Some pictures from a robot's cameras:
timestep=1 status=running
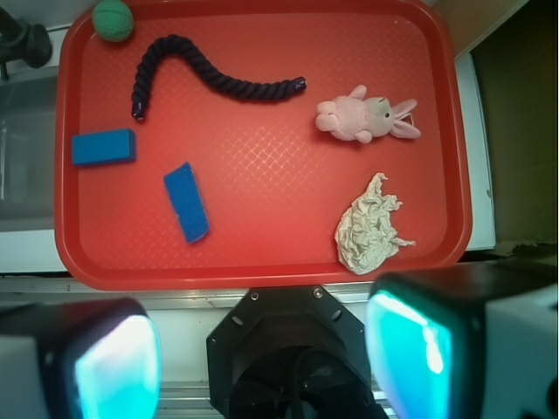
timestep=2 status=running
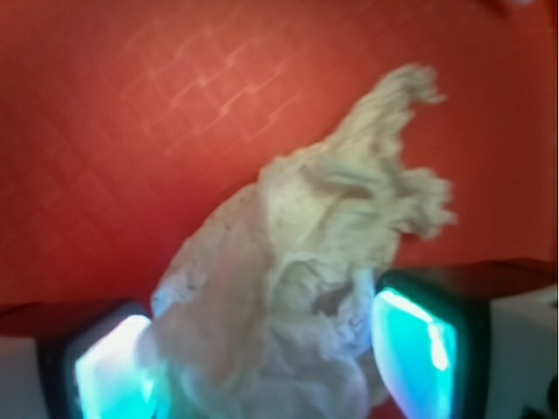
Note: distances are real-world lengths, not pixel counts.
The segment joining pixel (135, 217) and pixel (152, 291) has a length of 19 millimeters.
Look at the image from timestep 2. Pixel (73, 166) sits 65 millimeters from the camera.
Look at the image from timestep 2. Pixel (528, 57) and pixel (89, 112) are 125 millimeters apart.
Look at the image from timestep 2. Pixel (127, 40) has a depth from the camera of 63 millimeters.
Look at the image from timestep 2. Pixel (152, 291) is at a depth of 72 millimeters.
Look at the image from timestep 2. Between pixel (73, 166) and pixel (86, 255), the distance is 21 millimeters.
